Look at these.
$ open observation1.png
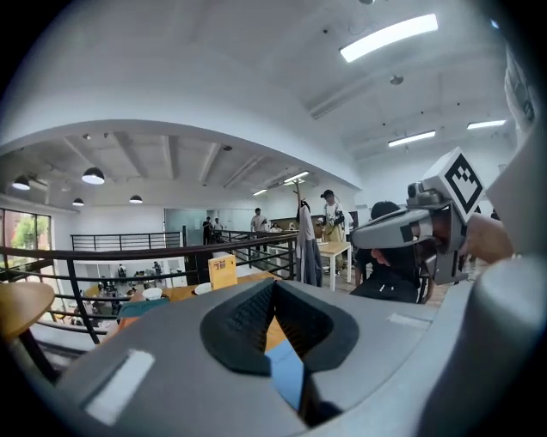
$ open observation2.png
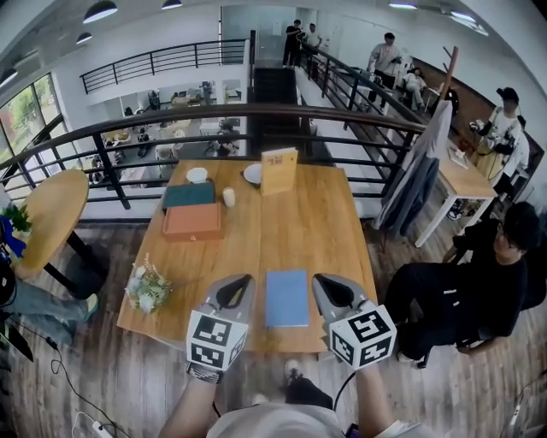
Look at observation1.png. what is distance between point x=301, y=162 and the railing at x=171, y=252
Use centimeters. 215 centimetres
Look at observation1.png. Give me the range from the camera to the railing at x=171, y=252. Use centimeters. 89 centimetres
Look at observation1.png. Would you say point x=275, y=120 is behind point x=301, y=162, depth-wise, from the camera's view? no
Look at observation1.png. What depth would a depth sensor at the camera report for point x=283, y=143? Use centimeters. 176 centimetres
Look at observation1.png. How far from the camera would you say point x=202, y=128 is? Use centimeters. 106 centimetres
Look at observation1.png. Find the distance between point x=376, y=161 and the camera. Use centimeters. 349 centimetres
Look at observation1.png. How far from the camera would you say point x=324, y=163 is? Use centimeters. 243 centimetres
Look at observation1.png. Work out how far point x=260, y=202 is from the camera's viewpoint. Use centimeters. 588 centimetres
